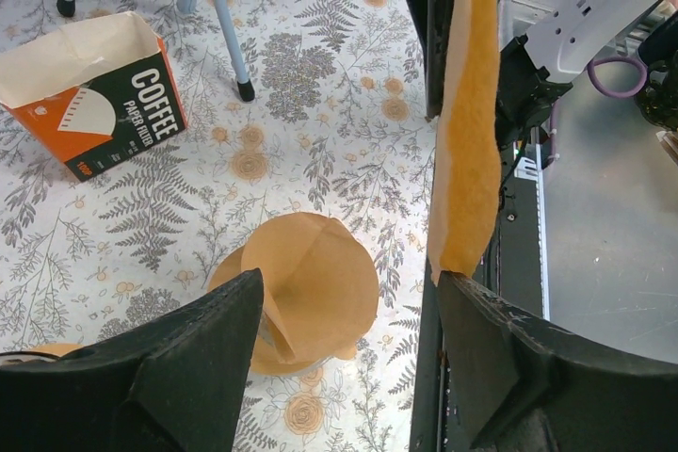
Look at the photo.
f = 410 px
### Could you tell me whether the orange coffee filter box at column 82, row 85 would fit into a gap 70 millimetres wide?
No.

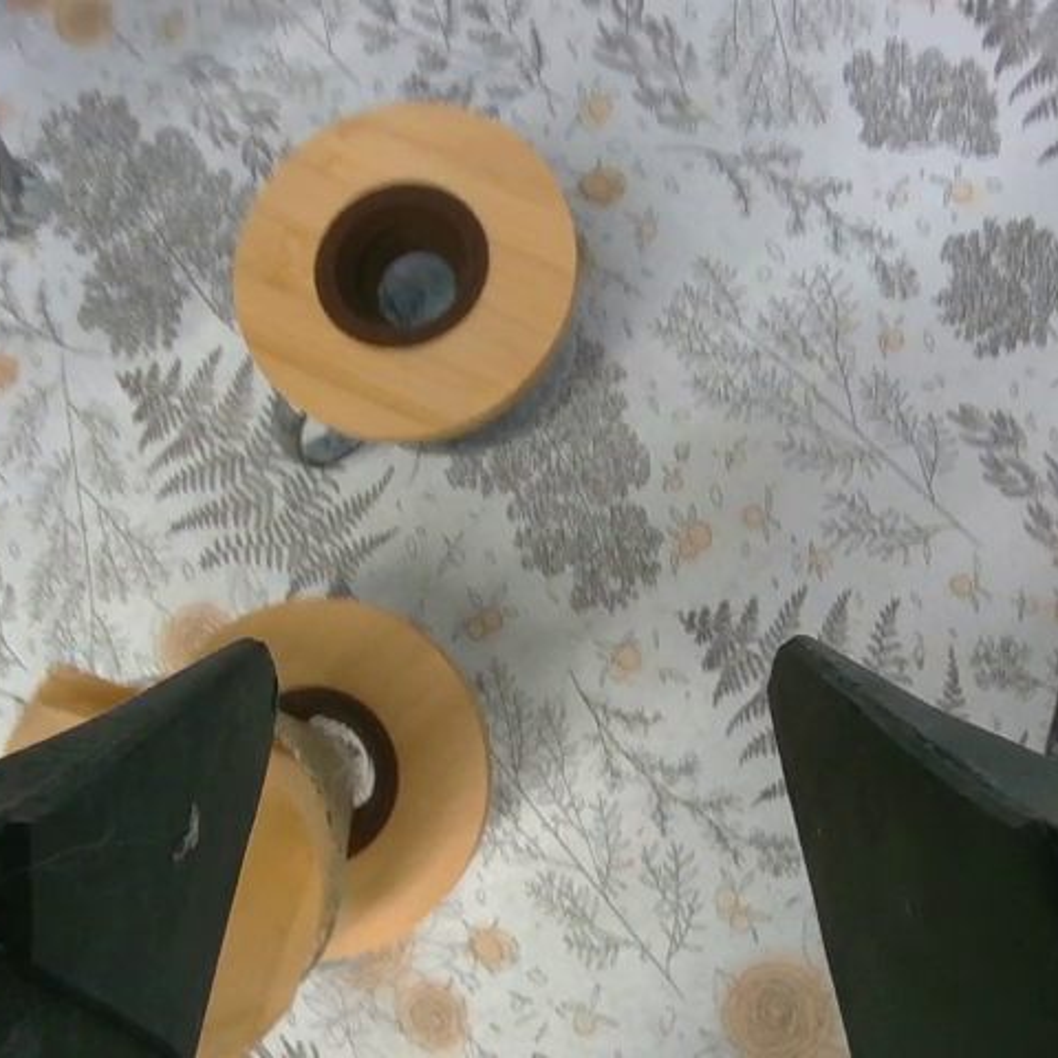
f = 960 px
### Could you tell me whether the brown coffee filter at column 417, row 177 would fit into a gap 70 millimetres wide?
No.

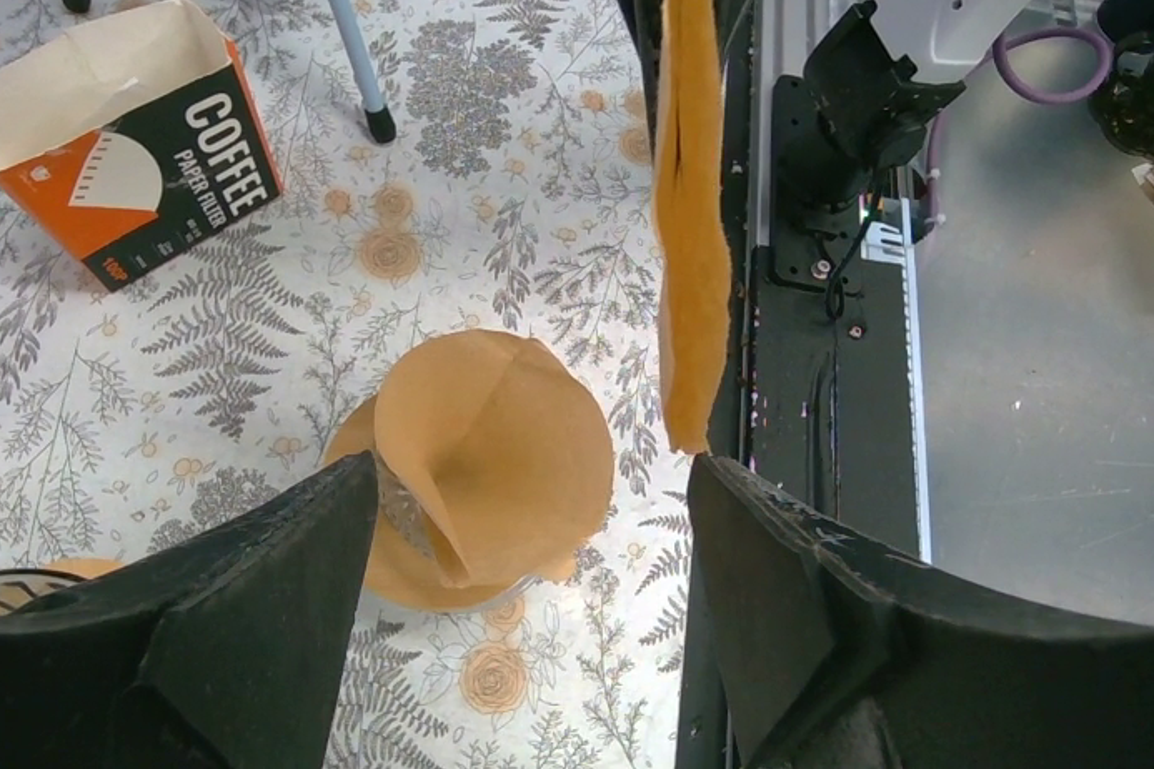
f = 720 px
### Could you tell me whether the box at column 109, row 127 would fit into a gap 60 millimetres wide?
No.

